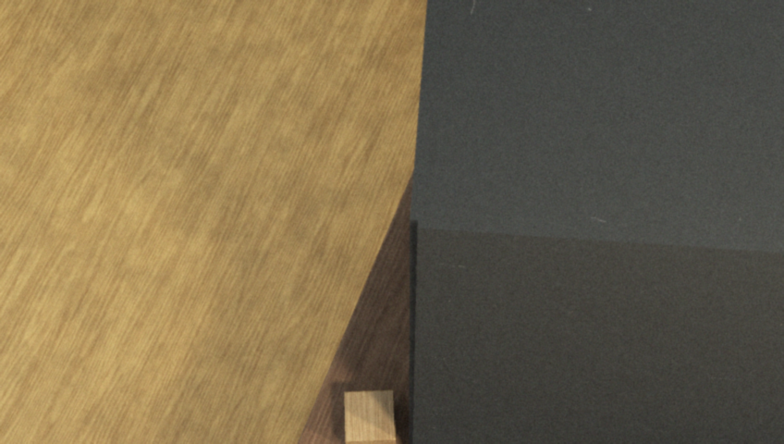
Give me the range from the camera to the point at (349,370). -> about 1.068m
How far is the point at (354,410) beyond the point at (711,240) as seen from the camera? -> about 0.542m
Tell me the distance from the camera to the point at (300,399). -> about 1.729m
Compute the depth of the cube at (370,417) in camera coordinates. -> about 1.000m
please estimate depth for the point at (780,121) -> about 0.483m
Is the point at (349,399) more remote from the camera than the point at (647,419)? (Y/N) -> Y
